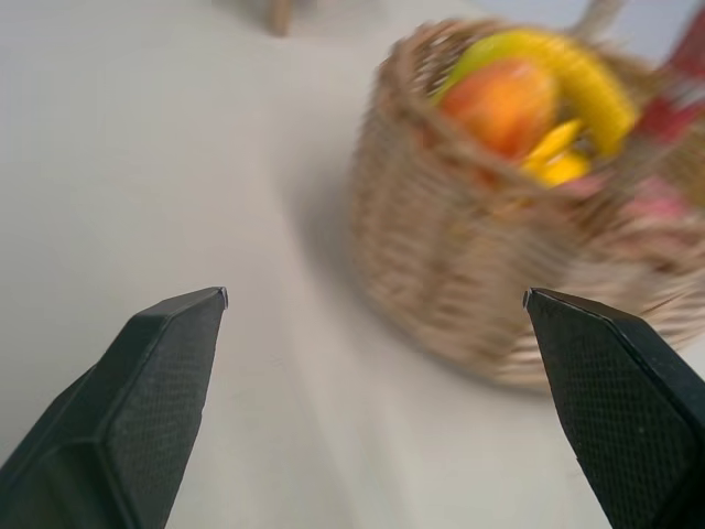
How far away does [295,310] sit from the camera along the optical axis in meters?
0.216

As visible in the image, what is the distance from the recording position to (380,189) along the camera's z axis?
0.612ft

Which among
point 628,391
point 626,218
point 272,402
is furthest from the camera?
point 272,402

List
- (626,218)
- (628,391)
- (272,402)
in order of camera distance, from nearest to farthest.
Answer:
(628,391) → (626,218) → (272,402)

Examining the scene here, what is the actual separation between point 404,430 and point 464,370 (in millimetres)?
43

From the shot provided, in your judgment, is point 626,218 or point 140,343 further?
point 626,218

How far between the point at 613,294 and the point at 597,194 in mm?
41

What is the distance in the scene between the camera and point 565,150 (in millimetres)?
224

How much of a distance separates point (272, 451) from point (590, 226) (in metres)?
0.141

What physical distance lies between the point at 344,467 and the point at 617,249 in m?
0.127

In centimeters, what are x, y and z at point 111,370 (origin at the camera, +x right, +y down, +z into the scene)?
(-3.4, 1.6, 6.3)

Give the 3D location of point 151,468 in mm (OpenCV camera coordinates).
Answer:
(-29, 31, 64)

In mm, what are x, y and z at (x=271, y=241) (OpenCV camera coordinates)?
(-42, -12, 243)

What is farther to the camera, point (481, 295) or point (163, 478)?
point (481, 295)

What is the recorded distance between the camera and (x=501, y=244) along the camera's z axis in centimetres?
15.2

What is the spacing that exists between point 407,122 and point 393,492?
143 mm

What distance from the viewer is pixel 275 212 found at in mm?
259

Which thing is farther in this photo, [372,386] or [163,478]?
[372,386]

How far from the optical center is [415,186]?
0.164 m

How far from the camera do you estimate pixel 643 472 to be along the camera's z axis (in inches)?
2.47

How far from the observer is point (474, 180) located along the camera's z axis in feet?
0.477

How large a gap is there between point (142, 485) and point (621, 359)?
0.075 m

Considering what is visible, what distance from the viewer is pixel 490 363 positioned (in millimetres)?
194
